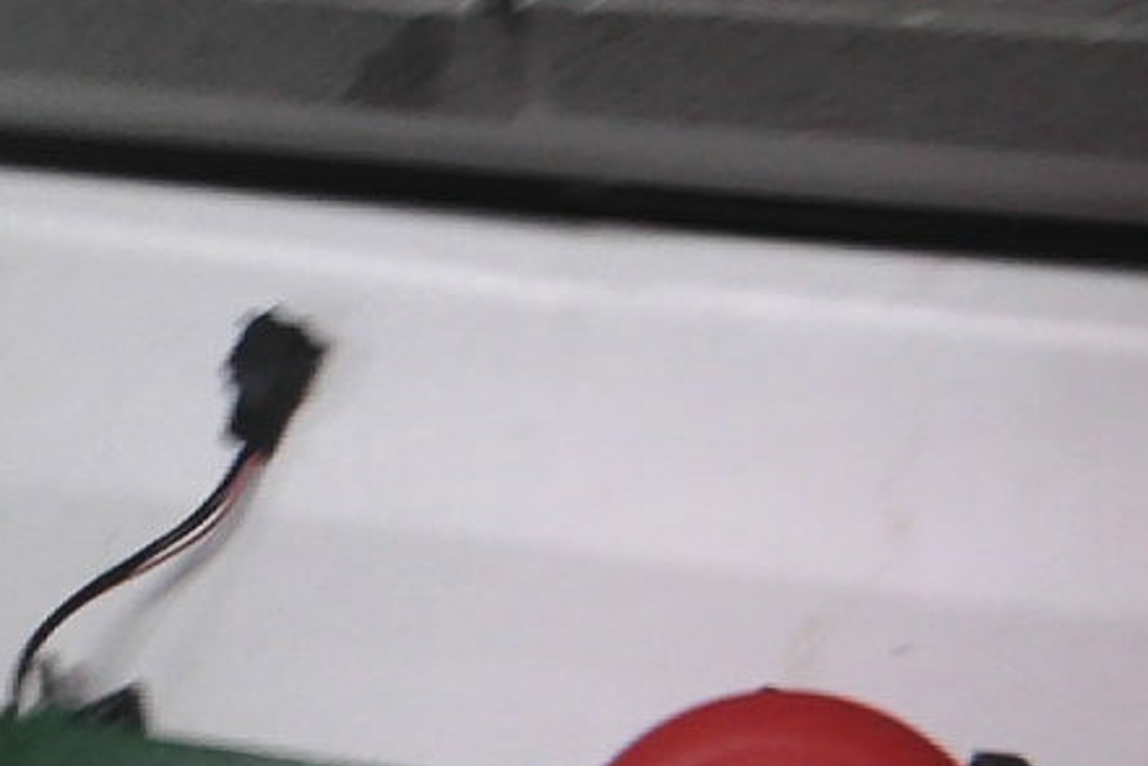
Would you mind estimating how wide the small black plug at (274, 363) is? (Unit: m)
0.023
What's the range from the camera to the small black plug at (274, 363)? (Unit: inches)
14.6
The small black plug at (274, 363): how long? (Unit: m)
0.037
